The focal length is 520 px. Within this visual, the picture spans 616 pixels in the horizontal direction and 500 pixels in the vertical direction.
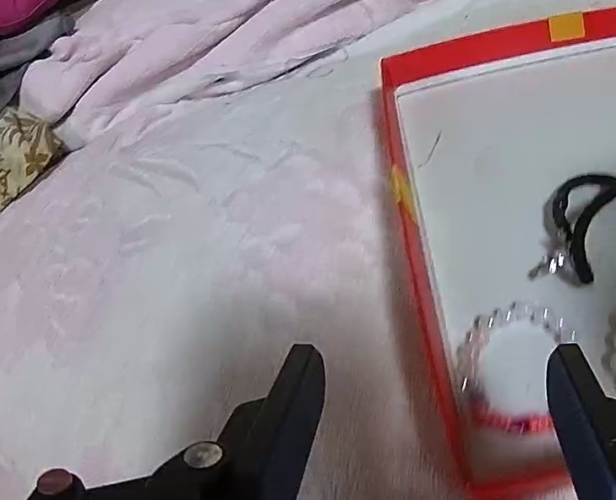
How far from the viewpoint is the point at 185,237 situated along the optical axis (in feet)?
1.01

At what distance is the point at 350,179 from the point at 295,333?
0.10 meters

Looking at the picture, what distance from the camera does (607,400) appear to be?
8.3 cm

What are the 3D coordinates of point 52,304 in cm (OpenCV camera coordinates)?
(-17.4, 3.7, 31.8)

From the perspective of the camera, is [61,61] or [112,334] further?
[61,61]

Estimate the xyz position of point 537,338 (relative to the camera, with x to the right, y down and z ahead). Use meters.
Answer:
(0.087, 0.035, 0.184)

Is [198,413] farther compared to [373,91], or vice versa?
[373,91]

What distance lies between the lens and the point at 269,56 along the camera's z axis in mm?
451

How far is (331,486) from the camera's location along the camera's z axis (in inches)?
7.08

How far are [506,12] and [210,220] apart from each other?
30.3 centimetres

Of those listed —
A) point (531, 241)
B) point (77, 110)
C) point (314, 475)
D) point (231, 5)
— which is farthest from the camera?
point (77, 110)

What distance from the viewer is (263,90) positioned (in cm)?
42.6

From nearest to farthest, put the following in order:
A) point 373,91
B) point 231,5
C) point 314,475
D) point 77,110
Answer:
point 314,475
point 373,91
point 231,5
point 77,110

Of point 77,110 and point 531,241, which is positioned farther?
point 77,110

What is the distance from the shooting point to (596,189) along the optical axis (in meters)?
0.22

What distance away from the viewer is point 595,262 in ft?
0.64

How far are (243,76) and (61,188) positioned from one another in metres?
0.20

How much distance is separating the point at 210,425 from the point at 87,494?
5.40 inches

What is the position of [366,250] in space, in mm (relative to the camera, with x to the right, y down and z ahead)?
(28, 0, 251)

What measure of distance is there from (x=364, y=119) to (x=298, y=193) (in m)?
0.07

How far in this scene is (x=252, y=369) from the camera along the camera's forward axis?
8.93 inches

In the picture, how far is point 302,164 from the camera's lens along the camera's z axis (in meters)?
0.32

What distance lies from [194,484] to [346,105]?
1.025 feet
